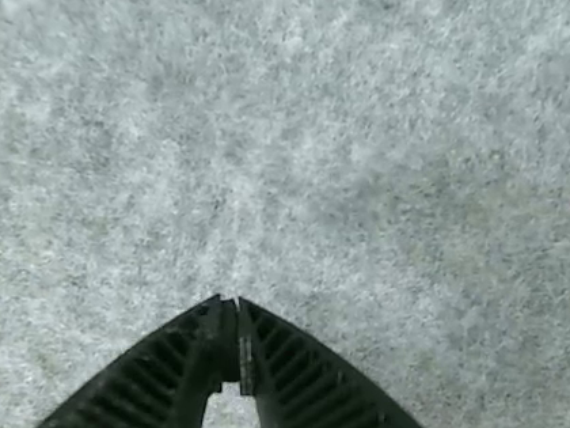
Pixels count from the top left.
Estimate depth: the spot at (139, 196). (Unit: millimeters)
150 millimeters
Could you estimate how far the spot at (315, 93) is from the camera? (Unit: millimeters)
139 millimeters
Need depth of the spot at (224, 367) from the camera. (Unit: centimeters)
12.2 centimeters
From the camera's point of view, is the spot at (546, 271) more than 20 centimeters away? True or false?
false
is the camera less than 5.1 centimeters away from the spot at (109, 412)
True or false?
false
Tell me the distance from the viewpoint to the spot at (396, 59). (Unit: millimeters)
136 millimeters
